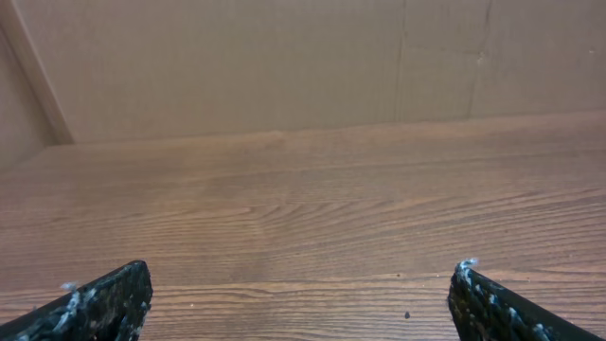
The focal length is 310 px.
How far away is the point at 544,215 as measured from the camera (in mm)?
351

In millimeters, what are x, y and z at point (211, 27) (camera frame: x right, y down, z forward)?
(-161, -250, 534)

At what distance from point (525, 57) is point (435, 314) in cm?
52.7

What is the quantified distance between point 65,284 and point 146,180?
0.202 m

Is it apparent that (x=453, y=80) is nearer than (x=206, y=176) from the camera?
No

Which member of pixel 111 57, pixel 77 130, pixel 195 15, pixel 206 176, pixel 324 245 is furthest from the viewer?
pixel 77 130

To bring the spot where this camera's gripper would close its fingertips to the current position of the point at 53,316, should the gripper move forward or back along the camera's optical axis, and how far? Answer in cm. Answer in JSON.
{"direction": "back", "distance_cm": 3.5}

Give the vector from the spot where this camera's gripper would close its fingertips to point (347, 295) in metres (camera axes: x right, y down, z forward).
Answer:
(0.041, 0.080, 0.186)

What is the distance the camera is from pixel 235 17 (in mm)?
527

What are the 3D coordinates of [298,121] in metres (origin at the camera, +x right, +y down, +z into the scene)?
(-0.011, -0.098, 0.615)

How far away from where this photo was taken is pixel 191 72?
571 millimetres

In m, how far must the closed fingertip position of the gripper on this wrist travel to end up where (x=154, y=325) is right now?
0.240

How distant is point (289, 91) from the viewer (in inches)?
23.08

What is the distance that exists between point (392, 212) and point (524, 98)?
1.392 feet

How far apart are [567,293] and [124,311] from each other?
0.340m

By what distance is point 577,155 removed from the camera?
45.7 centimetres

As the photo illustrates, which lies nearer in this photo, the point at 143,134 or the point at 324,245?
the point at 324,245

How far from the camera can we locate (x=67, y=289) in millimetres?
310

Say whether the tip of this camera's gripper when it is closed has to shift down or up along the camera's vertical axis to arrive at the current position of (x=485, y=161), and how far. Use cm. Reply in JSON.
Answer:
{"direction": "up", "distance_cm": 4.8}

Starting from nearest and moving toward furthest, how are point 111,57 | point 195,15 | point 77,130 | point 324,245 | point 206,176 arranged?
point 324,245 < point 206,176 < point 195,15 < point 111,57 < point 77,130

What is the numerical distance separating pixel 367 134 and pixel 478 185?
8.62 inches

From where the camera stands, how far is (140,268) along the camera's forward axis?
90 millimetres

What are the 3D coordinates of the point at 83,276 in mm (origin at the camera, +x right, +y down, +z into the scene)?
(-234, 112, 324)

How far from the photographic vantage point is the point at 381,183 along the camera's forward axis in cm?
43.1

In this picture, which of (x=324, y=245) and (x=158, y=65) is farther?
(x=158, y=65)

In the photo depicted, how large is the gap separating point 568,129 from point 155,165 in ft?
2.373

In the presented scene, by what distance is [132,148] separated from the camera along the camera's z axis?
602 millimetres
